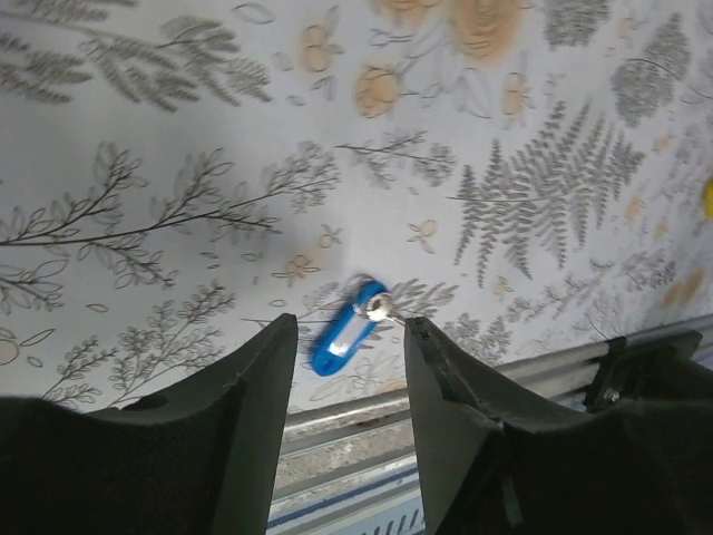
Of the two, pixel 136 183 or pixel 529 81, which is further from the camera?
pixel 529 81

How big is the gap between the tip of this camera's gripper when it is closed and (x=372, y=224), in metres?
0.049

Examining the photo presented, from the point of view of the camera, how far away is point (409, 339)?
0.126 m

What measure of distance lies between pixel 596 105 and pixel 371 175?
141mm

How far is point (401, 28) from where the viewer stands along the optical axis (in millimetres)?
149

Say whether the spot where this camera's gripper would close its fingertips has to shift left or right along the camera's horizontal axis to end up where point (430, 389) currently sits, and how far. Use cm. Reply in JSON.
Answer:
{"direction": "right", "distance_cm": 1.9}

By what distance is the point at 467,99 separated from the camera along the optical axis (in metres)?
0.178

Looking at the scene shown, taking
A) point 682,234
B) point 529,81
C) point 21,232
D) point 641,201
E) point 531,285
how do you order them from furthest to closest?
1. point 682,234
2. point 641,201
3. point 531,285
4. point 529,81
5. point 21,232

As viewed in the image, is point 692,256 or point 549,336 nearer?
point 549,336

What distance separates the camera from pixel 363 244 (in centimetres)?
18.0

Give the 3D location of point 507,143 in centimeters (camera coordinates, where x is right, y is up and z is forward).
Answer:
(6.9, 6.0, 20.0)

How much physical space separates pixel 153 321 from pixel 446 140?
0.434 feet

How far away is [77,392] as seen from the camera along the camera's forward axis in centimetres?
14.1

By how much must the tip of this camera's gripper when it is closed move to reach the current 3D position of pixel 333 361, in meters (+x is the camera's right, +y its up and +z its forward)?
(-0.008, -0.021, 0.044)

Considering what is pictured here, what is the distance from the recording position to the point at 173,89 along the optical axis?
4.76 inches

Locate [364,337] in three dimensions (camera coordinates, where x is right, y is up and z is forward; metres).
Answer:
(0.003, -0.029, 0.198)

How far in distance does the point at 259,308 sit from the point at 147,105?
0.078 metres

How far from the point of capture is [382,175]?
17.1 cm

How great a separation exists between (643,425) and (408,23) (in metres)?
0.154

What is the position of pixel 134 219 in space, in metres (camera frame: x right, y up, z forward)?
(-0.067, 0.016, 0.129)

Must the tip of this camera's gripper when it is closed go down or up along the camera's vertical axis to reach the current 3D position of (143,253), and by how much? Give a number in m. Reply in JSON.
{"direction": "up", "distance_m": 0.025}

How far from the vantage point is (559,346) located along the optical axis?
0.314 meters

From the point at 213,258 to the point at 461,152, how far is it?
0.113 metres

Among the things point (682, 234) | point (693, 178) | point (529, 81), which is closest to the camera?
point (529, 81)

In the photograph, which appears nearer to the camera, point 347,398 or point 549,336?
point 347,398

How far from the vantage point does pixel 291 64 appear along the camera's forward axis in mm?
135

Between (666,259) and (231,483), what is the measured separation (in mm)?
401
